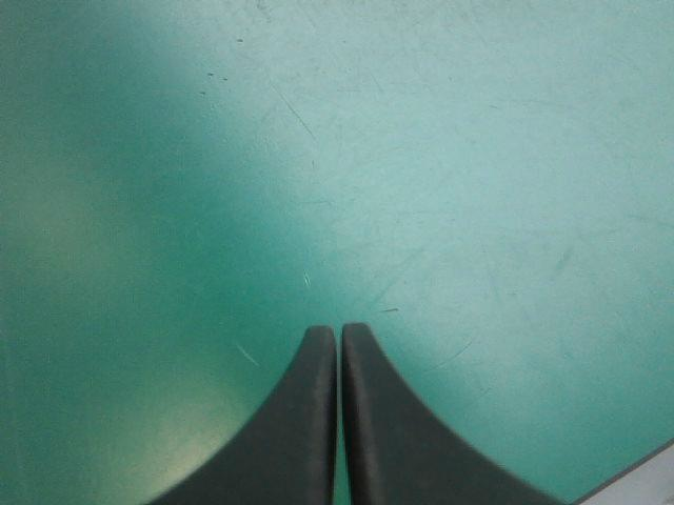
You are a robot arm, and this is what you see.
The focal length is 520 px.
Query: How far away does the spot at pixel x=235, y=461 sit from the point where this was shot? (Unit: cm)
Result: 6.8cm.
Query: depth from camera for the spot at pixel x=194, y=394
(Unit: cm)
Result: About 30.0cm from the camera.
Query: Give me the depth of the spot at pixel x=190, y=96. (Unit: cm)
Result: Close to 33.9cm.
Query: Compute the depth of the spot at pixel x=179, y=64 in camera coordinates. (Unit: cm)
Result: It's about 34.5cm away.
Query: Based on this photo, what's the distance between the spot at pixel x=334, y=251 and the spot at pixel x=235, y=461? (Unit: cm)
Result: About 24.0cm.
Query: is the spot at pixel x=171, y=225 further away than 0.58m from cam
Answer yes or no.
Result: no
